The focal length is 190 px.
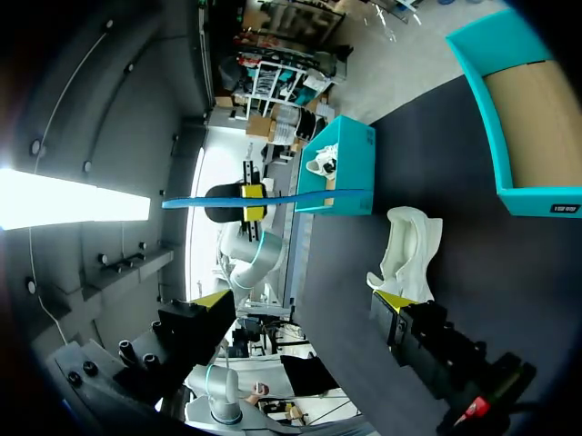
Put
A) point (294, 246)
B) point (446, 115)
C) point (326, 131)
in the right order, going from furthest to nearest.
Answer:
point (294, 246), point (326, 131), point (446, 115)

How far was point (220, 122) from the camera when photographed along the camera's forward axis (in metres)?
4.225

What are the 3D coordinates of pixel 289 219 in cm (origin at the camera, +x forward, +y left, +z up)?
(152.1, 11.2, 3.5)

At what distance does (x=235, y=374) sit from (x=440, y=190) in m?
0.786

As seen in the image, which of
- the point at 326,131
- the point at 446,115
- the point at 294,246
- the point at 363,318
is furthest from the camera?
the point at 294,246

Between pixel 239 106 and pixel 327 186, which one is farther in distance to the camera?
pixel 239 106

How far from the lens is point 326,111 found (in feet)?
8.199

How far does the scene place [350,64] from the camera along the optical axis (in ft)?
7.316

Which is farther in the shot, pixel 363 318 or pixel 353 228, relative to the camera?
pixel 353 228

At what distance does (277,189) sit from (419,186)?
1.902 metres

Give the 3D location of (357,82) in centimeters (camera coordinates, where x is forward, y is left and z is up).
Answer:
(204.5, -75.2, 197.1)

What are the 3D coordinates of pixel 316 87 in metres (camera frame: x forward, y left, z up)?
(2.861, -0.226, 2.502)

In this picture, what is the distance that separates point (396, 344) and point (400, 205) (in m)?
0.441

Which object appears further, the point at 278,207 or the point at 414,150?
the point at 278,207

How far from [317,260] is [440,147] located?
0.718 meters

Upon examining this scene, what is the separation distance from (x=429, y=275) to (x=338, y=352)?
1.590ft

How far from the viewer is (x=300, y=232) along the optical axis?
3.960ft

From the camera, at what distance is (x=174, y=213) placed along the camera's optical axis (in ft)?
13.320

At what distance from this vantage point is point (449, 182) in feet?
0.999

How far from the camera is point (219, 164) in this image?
4.328 meters

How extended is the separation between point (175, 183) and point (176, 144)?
3.564 ft

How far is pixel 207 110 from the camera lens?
403.1cm

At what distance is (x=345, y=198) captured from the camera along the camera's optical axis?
52.2 centimetres
